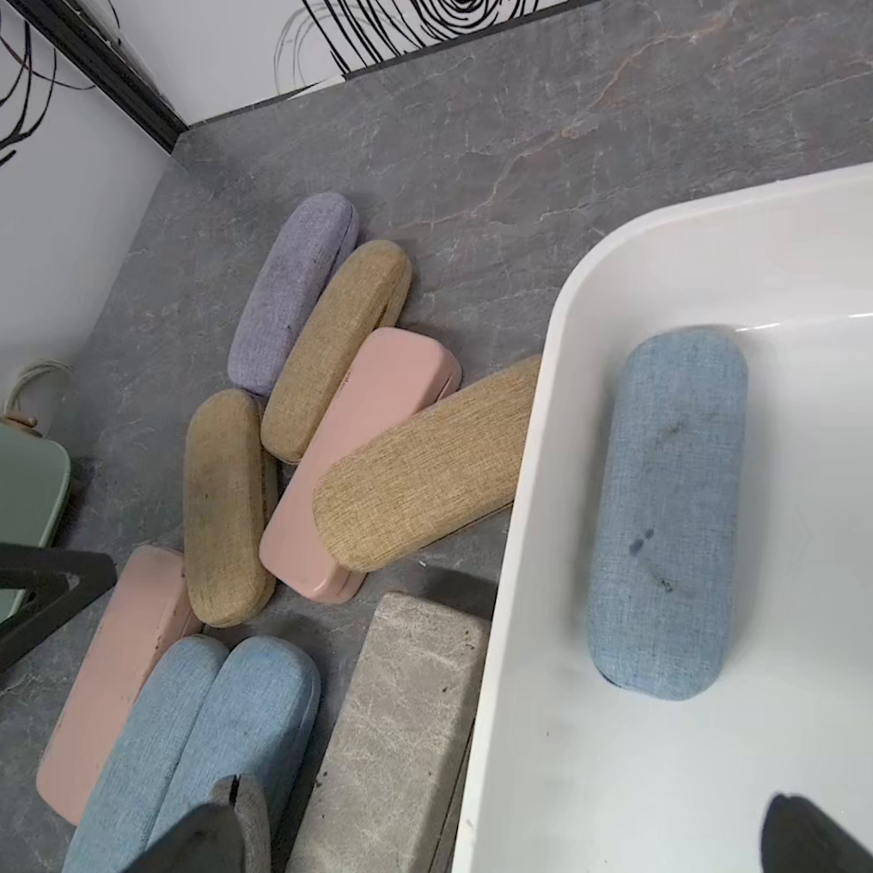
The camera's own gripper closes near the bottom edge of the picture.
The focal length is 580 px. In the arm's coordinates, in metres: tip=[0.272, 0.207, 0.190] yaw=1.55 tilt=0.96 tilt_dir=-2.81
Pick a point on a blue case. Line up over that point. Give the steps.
Blue case: pixel (664, 550)
Where the gripper would land: (690, 797)
Offset right in the picture: about 0.005 m (as if seen from straight overhead; perspective puts the point's pixel left of the landing spot)
Offset up in the picture: about 0.089 m
Picture right, in the arm's axes = (cos(yaw), sin(yaw)) = (cos(1.55), sin(1.55)) = (0.021, 1.000)
Picture up, in the arm's axes = (-sin(yaw), cos(yaw)) = (-1.000, 0.021)
Move = offset right * picture right + offset up * picture up = 0.005 * (0.021, 1.000) + 0.089 * (-1.000, 0.021) = (-0.089, 0.007) m
New position = tip + move = (0.272, 0.207) + (-0.089, 0.007) = (0.183, 0.214) m
Length of the move = sqrt((-0.089)^2 + 0.007^2) = 0.089 m
Lined up to begin with (within 0.02 m)? 0.089 >= 0.02, so no
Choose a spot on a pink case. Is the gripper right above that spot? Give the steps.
Pink case: pixel (149, 618)
Where the gripper would land: (690, 797)
Offset right in the picture: about -0.333 m
Offset up in the picture: about 0.092 m
Picture right, in the arm's axes = (cos(yaw), sin(yaw)) = (cos(1.55), sin(1.55)) = (0.021, 1.000)
Picture up, in the arm's axes = (-sin(yaw), cos(yaw)) = (-1.000, 0.021)
Move = offset right * picture right + offset up * picture up = -0.333 * (0.021, 1.000) + 0.092 * (-1.000, 0.021) = (-0.099, -0.331) m
New position = tip + move = (0.272, 0.207) + (-0.099, -0.331) = (0.173, -0.124) m
Length of the move = sqrt((-0.099)^2 + (-0.331)^2) = 0.345 m
Lined up (within 0.02 m)? 0.345 >= 0.02, so no
